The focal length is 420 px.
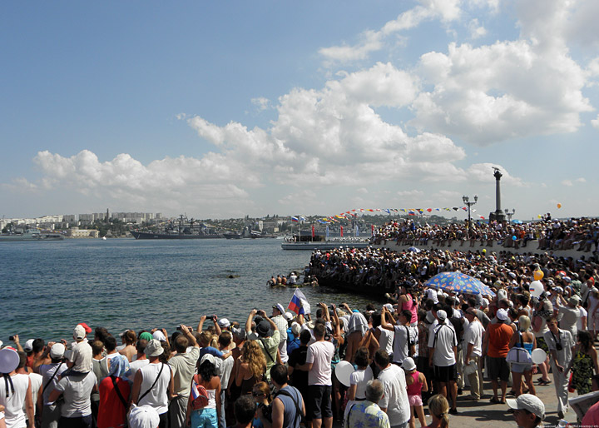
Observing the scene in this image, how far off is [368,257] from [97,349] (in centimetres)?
2911

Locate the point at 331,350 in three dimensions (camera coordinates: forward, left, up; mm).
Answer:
(5793, -442, -1890)

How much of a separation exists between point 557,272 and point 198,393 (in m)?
14.0

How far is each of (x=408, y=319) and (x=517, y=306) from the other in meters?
3.97

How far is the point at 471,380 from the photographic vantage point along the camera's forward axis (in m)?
7.39

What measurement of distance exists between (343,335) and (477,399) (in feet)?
8.41

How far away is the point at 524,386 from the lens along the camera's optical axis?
7.45m

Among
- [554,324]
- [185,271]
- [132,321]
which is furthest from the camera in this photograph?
[185,271]

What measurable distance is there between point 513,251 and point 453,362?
21.6 m

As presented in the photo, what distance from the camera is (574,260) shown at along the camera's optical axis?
794 inches

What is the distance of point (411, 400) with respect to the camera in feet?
17.8

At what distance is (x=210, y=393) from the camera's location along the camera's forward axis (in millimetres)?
5008

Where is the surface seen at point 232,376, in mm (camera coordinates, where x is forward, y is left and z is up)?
(5570, 889, -2160)

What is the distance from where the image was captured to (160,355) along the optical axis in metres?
5.00

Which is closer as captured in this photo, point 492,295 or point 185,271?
point 492,295

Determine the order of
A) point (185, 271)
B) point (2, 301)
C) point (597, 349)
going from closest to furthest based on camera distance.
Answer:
1. point (597, 349)
2. point (2, 301)
3. point (185, 271)

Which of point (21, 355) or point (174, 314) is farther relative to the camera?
point (174, 314)

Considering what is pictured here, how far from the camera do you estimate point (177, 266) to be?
209 feet

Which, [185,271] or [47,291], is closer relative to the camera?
[47,291]

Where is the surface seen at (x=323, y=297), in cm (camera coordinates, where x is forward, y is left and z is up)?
(2988, -169, -595)

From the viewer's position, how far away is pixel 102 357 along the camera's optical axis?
18.2ft

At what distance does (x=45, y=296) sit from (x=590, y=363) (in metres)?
38.0

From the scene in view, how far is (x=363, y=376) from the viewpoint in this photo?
4828 mm
